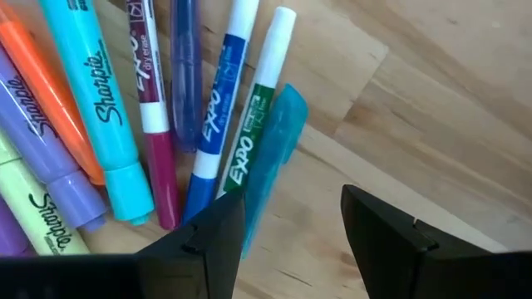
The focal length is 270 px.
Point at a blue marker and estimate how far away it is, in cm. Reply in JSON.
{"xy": [202, 185], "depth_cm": 12.1}
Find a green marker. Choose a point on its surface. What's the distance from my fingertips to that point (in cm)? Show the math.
Where the fingertips would meet: pixel (296, 196), depth: about 10.9 cm
Green marker: pixel (244, 146), depth: about 11.6 cm
Forward = object depth - fingertip depth = 11.6 - 10.9 = 0.7 cm
Right of the fingertips: about -2.2 cm
Down from the fingertips: about -2.0 cm
Distance = sqrt(forward^2 + right^2 + down^2) = sqrt(0.7^2 + (-2.2)^2 + (-2.0)^2) = 3.1 cm
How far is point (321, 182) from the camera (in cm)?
12.6
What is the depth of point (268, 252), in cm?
13.8
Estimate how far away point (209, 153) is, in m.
0.117
